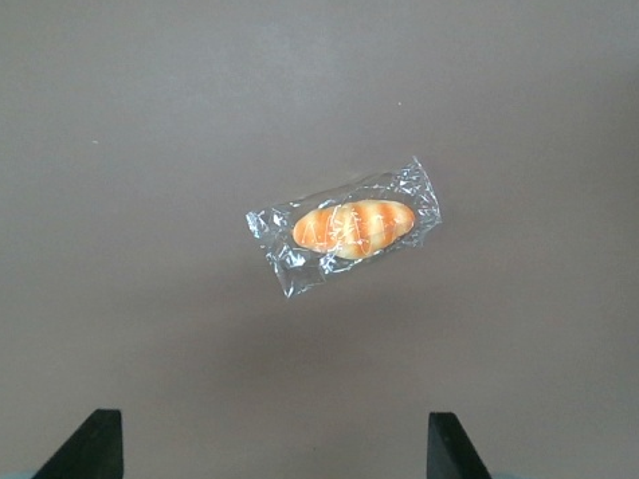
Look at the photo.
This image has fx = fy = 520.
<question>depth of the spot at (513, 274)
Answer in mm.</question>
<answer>~604 mm</answer>
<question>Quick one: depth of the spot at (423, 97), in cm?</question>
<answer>~56.4 cm</answer>
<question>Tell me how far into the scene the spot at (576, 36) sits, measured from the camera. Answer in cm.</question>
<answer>~56.2 cm</answer>
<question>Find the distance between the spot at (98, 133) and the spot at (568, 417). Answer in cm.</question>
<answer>~63.9 cm</answer>
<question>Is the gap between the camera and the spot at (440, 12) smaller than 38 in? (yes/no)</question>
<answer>Yes</answer>
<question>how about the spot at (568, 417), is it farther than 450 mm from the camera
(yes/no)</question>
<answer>Yes</answer>
